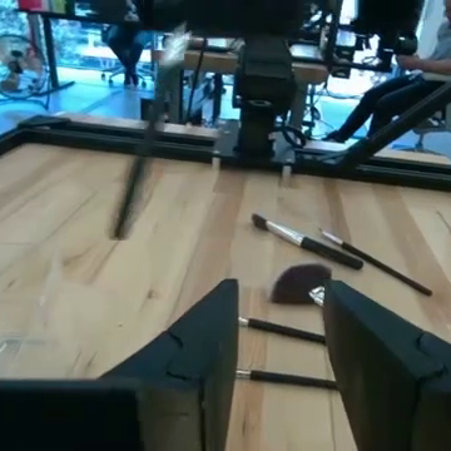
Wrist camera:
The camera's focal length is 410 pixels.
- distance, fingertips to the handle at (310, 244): 13.2 inches
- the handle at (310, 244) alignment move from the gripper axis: right by 2.2 inches, then down by 4.3 inches
